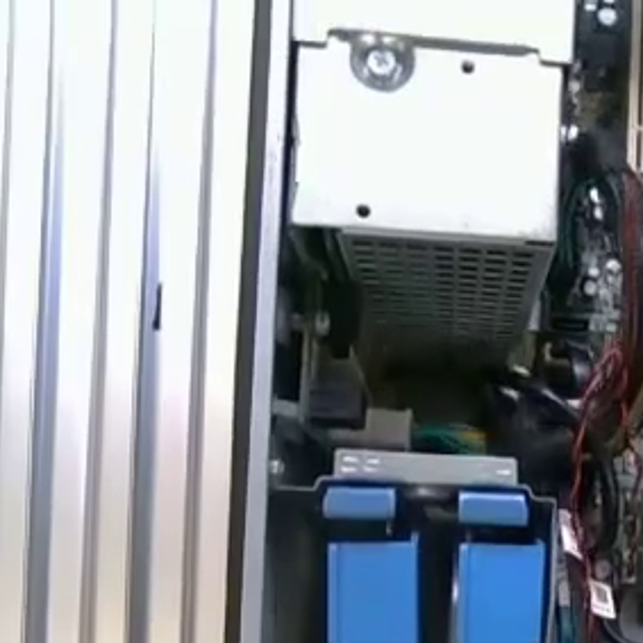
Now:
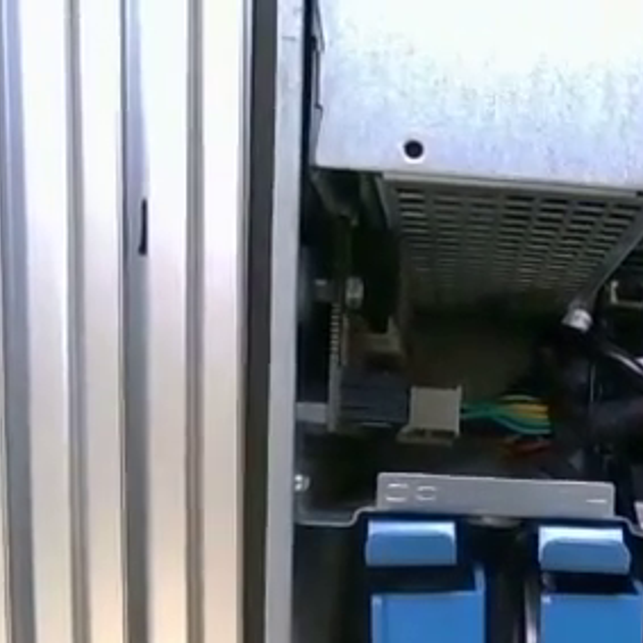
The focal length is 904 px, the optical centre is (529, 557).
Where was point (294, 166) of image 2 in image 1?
[275, 228]
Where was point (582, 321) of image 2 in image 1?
[520, 373]
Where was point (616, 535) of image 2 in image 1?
[519, 498]
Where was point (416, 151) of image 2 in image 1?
[365, 212]
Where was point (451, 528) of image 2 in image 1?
[391, 492]
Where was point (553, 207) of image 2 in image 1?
[469, 257]
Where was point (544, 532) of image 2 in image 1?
[462, 495]
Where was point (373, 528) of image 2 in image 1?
[330, 491]
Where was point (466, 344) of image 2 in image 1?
[424, 395]
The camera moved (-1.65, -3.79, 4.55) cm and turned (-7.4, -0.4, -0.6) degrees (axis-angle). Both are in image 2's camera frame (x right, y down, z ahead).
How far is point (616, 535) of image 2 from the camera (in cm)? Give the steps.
Match in image 1: (519, 498)
Lens distortion: small
With the camera's turn undone = (519, 498) rotated by (7.4, 0.4, 0.6) degrees = (526, 379)
Parallax in y = 379 - 535 = -156 px
Pixels from centre = 379 - 557 = -178 px
Depth = (focal length * move down - pixels from centre * move ahead) / parallax = (904 * (-3.79) - (-178) * 4.55) / (-156) = (-3426.16 - (-809.9)) / (-156) = -2616.26 / (-156) = 16.8 cm
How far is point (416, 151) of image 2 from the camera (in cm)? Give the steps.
Match in image 1: (365, 212)
Lens distortion: small
With the camera's turn undone = (365, 212) rotated by (7.4, 0.4, 0.6) degrees = (366, 69)
Parallax in y = 69 - 151 = -82 px
Pixels from centre = 69 - 557 = -488 px
Depth = (focal length * move down - pixels from centre * move ahead) / parallax = (904 * (-3.79) - (-488) * 4.55) / (-82) = (-3426.16 - (-2220.4)) / (-82) = -1205.76 / (-82) = 14.7 cm
